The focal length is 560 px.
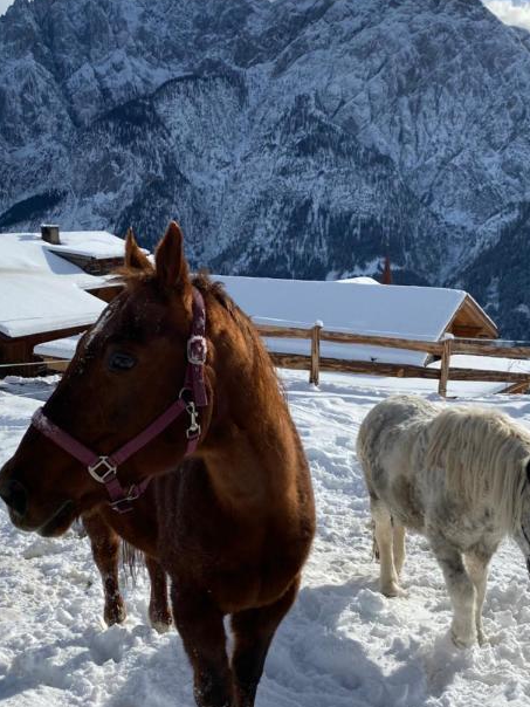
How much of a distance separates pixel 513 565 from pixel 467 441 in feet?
5.54

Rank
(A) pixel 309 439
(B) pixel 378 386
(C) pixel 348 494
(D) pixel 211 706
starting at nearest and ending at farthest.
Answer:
(D) pixel 211 706 < (C) pixel 348 494 < (A) pixel 309 439 < (B) pixel 378 386

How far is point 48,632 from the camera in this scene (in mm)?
3462

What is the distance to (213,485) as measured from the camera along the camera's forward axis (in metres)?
2.07

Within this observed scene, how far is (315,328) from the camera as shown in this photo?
36.3 feet

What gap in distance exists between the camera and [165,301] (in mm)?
1725

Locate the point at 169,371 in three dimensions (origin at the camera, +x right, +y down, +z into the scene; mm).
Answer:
(-288, 57, 1714)

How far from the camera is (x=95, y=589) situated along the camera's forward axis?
3.96 metres

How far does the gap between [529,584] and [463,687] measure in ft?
4.30

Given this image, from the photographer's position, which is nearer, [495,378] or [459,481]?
[459,481]

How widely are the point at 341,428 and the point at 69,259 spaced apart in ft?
62.8

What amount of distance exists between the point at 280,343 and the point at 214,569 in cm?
1855

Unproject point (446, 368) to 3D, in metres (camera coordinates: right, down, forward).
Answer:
(3.59, 0.30, 10.83)

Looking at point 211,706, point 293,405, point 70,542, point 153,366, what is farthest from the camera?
point 293,405

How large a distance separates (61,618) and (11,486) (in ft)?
7.92

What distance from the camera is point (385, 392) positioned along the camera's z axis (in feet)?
34.0

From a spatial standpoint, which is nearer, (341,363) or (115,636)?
(115,636)

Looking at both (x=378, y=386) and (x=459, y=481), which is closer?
(x=459, y=481)

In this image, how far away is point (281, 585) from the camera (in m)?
2.27

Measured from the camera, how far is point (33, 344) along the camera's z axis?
18531mm

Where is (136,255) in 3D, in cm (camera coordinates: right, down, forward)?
(-43, -32, 191)

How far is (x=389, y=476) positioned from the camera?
3.86 meters

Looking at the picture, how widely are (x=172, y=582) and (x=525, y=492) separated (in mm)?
1955
